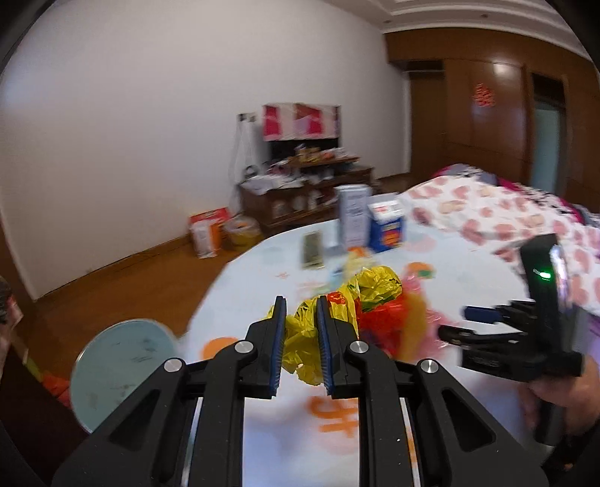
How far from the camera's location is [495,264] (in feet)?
1.166

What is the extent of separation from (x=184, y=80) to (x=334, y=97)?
1.755m

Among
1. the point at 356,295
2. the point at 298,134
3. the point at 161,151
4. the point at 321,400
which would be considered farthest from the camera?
the point at 298,134

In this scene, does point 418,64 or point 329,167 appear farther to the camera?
point 418,64

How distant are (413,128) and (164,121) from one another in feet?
13.172

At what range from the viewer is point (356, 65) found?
95.80 inches

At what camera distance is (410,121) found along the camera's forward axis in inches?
140.52

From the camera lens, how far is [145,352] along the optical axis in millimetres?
322

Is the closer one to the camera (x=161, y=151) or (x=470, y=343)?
(x=470, y=343)

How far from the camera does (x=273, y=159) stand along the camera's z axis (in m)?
2.080

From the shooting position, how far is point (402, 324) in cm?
20.5

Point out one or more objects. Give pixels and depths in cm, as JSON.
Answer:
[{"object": "crumpled yellow wrapper", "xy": [300, 330], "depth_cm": 12.2}, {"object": "cluttered wooden cabinet", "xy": [300, 195], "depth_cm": 203.4}, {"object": "dark flat packet", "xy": [313, 249], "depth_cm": 45.2}, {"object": "light blue bin", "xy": [119, 368], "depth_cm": 28.6}]

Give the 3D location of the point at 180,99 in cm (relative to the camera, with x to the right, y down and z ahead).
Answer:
(-99.4, -120.3, 145.8)

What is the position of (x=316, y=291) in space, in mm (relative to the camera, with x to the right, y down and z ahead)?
(27, 76, 362)

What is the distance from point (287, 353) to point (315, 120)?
96.65 inches

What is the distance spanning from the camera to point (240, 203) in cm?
218.0

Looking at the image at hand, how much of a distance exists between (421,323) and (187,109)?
6.870ft

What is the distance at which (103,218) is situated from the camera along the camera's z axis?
138.3cm
